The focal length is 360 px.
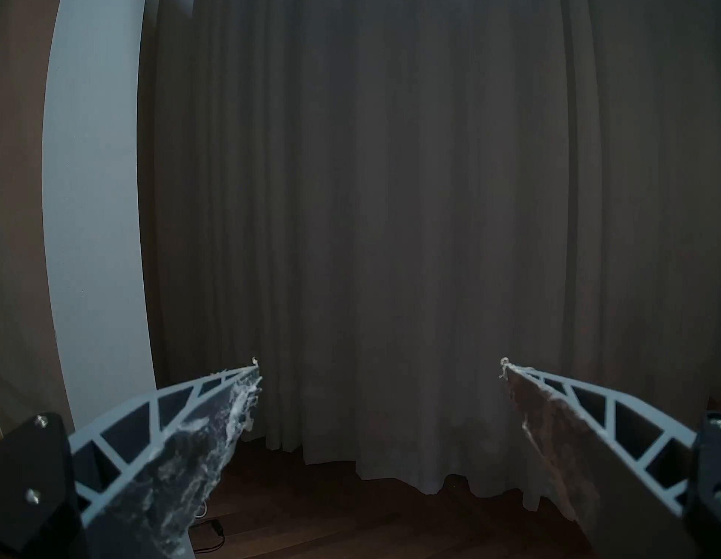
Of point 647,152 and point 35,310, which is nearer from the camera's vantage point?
point 35,310

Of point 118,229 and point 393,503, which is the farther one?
point 393,503

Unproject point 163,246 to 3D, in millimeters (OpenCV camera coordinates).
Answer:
(-925, -153, 1680)

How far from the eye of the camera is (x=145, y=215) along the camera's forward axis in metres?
1.638

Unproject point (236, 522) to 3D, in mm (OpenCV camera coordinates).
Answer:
(-430, 822, 1159)

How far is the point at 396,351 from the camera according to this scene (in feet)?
4.222

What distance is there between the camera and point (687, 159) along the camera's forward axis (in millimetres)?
865

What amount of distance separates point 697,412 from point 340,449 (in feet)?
4.301

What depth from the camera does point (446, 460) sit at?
4.266 ft

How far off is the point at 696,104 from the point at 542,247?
0.641m

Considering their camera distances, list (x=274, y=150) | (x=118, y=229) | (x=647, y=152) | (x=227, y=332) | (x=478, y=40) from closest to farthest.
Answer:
(x=118, y=229)
(x=647, y=152)
(x=478, y=40)
(x=274, y=150)
(x=227, y=332)

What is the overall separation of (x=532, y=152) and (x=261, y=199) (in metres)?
0.993

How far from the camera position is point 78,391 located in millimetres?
637

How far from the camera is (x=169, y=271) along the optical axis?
5.531 feet

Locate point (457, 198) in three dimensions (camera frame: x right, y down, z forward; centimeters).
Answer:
(31.5, -26.6, 115.8)

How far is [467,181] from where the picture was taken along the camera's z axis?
113.4 centimetres

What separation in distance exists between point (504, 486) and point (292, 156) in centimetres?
147.3

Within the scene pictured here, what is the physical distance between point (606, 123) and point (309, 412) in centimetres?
145.8

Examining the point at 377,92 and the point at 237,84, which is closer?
the point at 377,92

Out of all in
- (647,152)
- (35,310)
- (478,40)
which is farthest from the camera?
(478,40)

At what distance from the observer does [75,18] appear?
54.8 cm

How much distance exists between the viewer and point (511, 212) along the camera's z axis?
3.537ft

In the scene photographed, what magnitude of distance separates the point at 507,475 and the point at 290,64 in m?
1.741
